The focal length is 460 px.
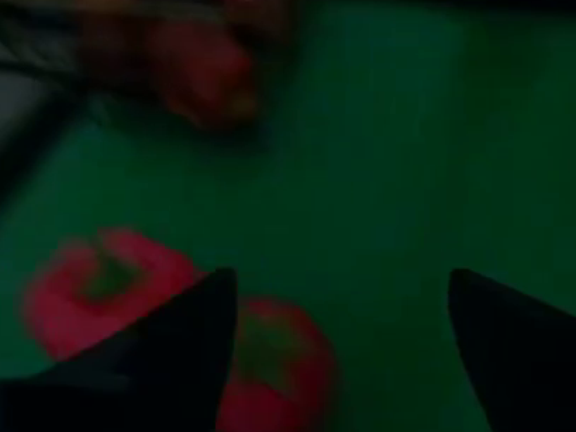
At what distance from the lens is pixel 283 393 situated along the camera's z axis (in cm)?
17.9

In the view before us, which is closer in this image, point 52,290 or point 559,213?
point 52,290

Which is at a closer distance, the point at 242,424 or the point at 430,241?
the point at 242,424

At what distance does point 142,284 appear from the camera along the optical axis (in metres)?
0.19

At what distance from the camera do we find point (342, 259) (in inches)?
10.80

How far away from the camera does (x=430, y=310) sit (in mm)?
249

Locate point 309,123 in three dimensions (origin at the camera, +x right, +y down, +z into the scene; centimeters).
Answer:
(1.7, -7.1, 34.9)

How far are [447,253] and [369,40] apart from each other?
229mm

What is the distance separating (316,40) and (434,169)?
0.18 m

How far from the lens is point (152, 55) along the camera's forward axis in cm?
33.5

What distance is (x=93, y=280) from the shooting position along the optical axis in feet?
0.62

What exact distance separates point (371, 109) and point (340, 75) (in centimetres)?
5.0

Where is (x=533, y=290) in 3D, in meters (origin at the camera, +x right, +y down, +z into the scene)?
(0.138, 0.042, 0.250)

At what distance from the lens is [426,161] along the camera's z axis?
1.032 feet

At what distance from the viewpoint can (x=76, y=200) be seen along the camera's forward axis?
1.058 ft

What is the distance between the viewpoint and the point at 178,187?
0.32 metres

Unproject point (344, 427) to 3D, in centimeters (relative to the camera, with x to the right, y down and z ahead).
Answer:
(2.7, 10.2, 21.9)

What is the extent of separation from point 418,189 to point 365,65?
141mm

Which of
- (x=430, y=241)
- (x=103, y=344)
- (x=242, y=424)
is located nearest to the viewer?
(x=103, y=344)

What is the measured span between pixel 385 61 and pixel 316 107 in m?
0.08

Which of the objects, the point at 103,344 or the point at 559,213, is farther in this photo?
the point at 559,213

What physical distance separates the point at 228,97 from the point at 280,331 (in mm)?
190

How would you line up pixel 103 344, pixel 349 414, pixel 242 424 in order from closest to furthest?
pixel 103 344 → pixel 242 424 → pixel 349 414
